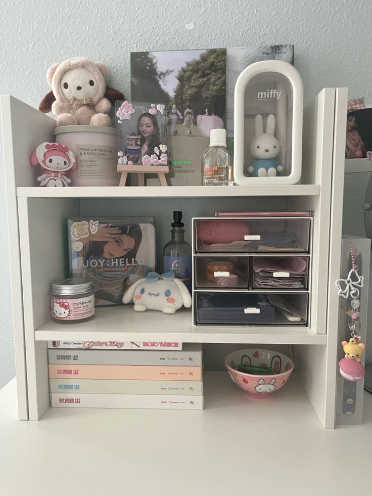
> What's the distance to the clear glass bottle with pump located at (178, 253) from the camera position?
90.1 centimetres
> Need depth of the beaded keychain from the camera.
75.2 centimetres
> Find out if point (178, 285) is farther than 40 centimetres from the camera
yes
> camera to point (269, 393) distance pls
83.0 centimetres
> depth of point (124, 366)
81.4 centimetres
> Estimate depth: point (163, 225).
94.5 centimetres
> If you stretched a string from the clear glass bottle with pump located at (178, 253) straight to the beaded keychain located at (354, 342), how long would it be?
29.2 centimetres
